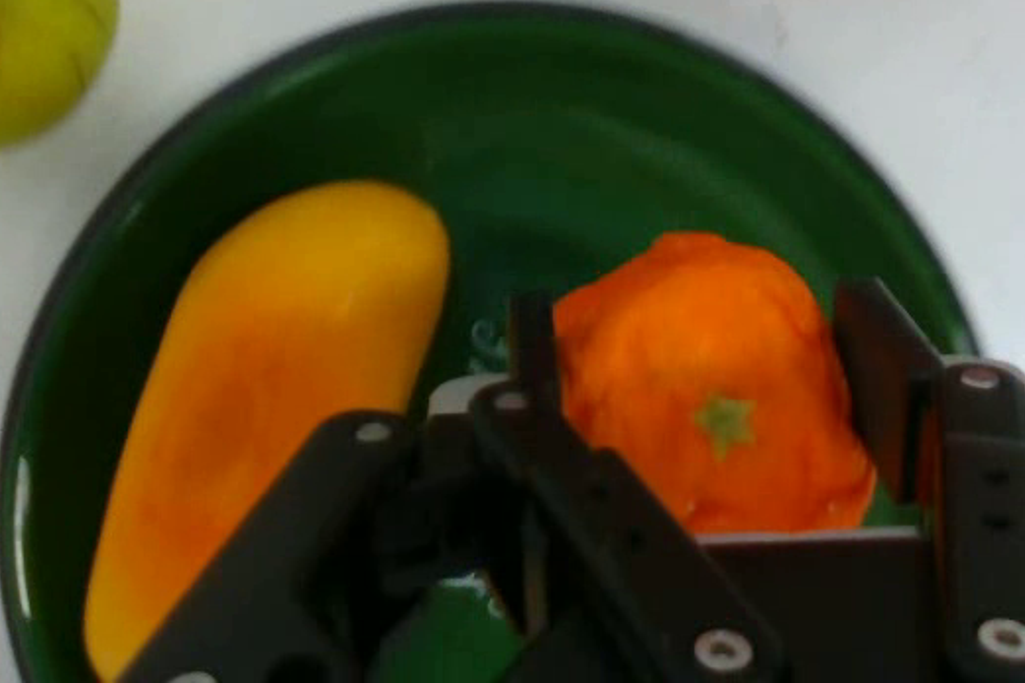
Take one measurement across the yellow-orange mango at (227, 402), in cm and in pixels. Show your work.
Physical span ≈ 9.7 cm
Opposite edges: (102, 519), (433, 211)
Span in pixels = √((433 - 102)² + (519 - 211)²) = 452 px
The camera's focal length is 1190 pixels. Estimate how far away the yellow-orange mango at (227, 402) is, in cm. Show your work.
Distance = focal length × physical span / span in pixels = 1190 × 9.7 / 452 = 25.5 cm
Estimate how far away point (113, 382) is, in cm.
27.6
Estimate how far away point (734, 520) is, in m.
0.171
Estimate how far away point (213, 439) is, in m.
0.245
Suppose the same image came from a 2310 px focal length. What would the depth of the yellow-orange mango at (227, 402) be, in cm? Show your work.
Distance = focal length × physical span / span in pixels = 2310 × 9.7 / 452 = 49.6 cm
